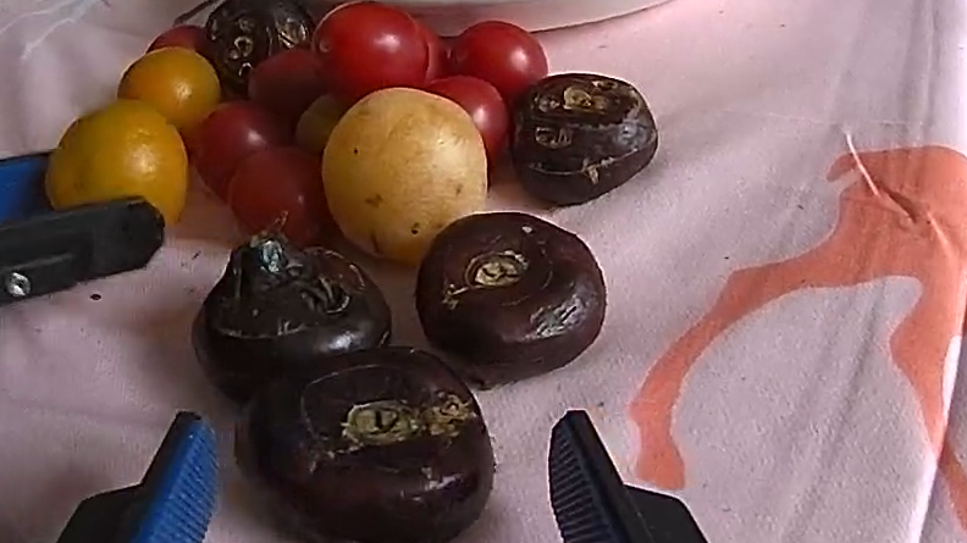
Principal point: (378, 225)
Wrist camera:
I need the 3D location of the chestnut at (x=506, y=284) in the camera's coordinate frame (x forward, y left, z up). What is it in cm?
Answer: (15.7, -2.5, -1.0)
